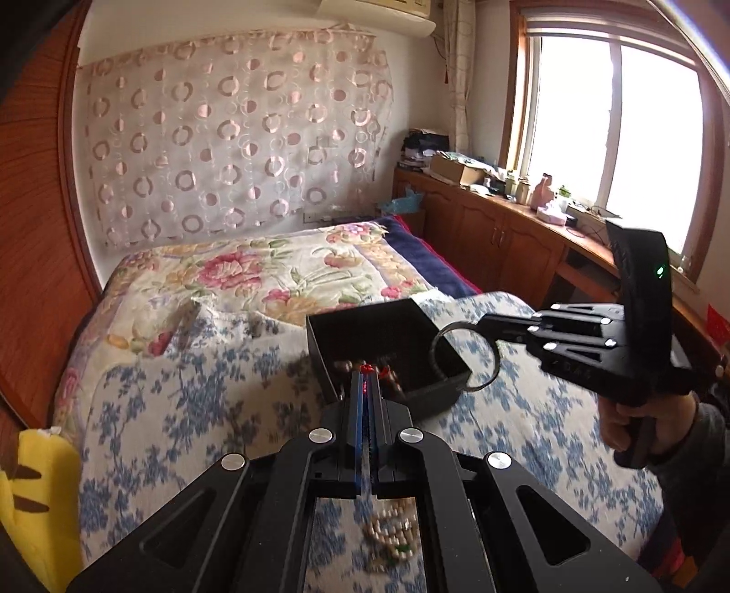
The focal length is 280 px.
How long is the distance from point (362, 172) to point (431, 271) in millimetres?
1247

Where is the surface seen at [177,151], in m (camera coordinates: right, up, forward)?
(-1.233, 1.044, 1.319)

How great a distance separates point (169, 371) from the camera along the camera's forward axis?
274 millimetres

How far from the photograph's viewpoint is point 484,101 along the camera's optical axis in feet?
4.990

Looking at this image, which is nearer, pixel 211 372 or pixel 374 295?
pixel 211 372

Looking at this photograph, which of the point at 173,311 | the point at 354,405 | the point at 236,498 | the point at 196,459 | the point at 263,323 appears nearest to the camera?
the point at 236,498

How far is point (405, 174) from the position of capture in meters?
1.998

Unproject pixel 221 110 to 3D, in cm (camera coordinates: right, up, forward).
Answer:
(-93.4, 129.9, 130.2)

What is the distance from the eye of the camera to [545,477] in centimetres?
20.2

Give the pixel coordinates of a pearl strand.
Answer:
(392,543)

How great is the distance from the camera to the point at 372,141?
1862 mm

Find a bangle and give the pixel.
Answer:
(465, 356)

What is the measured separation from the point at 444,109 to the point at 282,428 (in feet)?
8.137

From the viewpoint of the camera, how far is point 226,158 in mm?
1517

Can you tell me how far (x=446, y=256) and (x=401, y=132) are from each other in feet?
3.607

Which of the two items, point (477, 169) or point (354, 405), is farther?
point (477, 169)

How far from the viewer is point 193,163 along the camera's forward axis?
4.670 ft

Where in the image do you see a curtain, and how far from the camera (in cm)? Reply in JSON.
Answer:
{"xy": [237, 151], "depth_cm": 152.9}

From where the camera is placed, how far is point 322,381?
26.5 cm

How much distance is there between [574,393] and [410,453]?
13.86 inches
